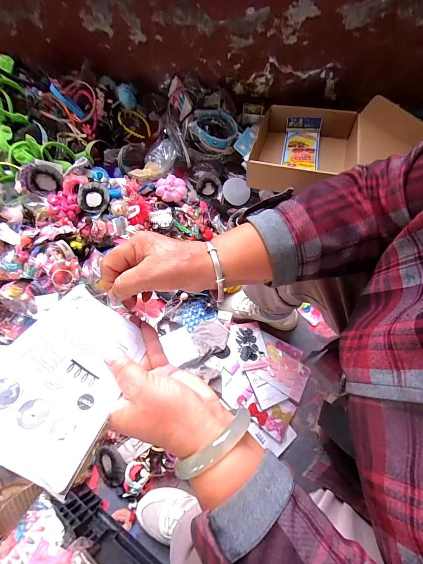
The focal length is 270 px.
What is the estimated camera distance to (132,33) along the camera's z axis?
1018 mm

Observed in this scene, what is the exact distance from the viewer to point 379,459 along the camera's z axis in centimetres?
21.0

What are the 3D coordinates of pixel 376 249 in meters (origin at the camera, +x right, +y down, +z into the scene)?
(0.176, -0.034, 0.286)

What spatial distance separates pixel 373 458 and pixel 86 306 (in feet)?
0.917

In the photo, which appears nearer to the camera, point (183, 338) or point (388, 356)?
point (388, 356)

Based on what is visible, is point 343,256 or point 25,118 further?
point 25,118

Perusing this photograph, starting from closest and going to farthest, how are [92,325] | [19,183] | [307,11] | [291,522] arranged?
[291,522], [92,325], [19,183], [307,11]

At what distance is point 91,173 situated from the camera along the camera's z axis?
0.884 meters

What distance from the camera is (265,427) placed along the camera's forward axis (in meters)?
0.656

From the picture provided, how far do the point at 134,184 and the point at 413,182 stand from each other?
867 millimetres

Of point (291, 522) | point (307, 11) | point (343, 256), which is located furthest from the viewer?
point (307, 11)

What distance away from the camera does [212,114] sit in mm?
931

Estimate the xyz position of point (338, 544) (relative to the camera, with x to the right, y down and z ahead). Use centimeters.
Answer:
(9.2, 18.9, 19.3)

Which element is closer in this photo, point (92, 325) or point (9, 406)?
point (9, 406)

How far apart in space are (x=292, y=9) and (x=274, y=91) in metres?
0.243

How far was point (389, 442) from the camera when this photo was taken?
208 millimetres

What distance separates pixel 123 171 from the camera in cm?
97.2

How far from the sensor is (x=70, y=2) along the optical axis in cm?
96.3

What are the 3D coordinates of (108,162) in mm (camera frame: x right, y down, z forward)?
(-389, -450, 1009)

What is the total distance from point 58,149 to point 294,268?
95.9 cm

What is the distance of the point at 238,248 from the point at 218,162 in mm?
872

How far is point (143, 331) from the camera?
276 mm

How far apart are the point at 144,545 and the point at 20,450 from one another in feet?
1.981
